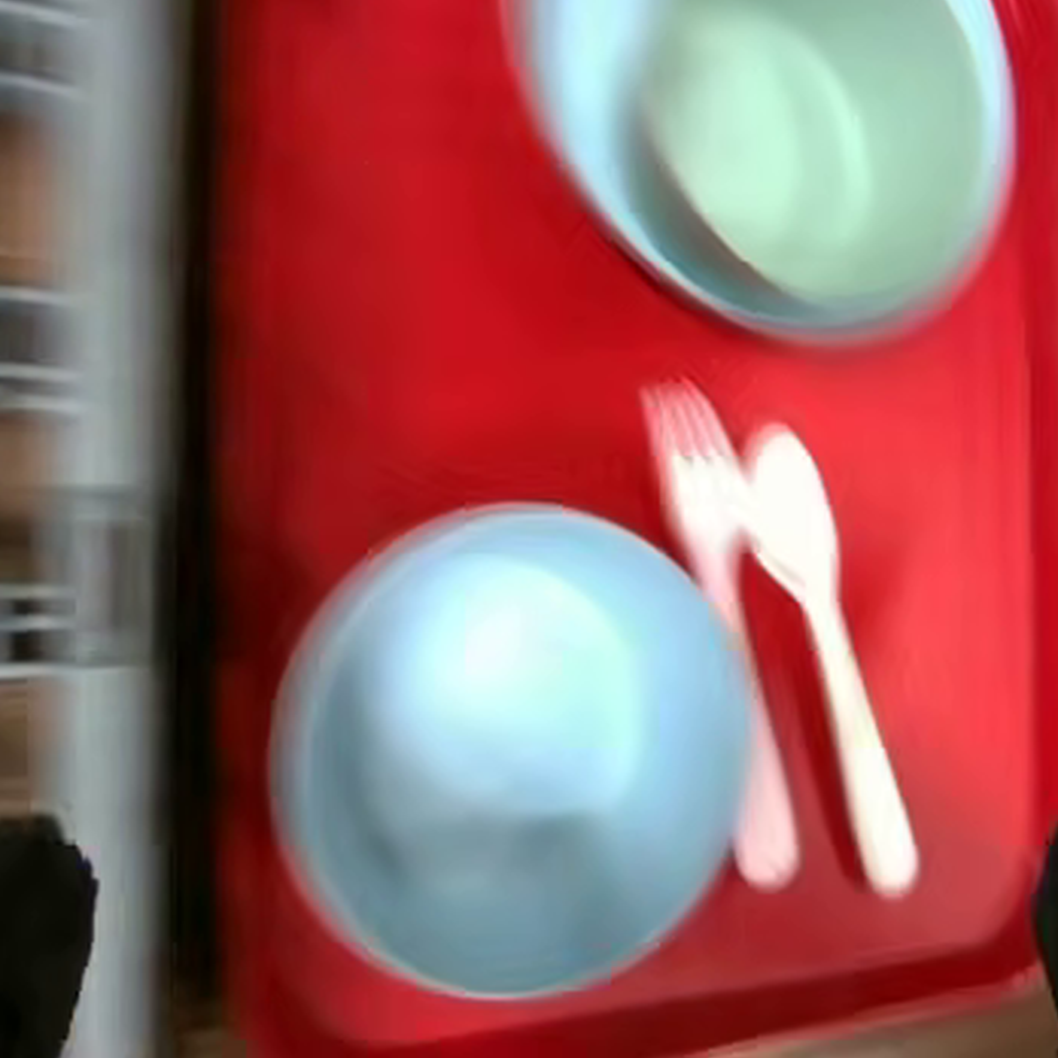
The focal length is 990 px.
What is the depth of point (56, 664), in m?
0.24
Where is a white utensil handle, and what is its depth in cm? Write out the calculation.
Position in the image: (883, 834)
Edges: (827, 605), (898, 891)
Apparent size = sqrt((898 - 827)**2 + (891 - 605)**2) = 295 px
Real size ~ 10.0 cm
Distance = focal length * real size / apparent size = 990 * 10.0 / 295 = 33.6 cm
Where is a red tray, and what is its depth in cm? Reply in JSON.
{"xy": [451, 332], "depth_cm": 28.9}
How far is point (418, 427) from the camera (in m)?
0.28
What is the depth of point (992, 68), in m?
0.32
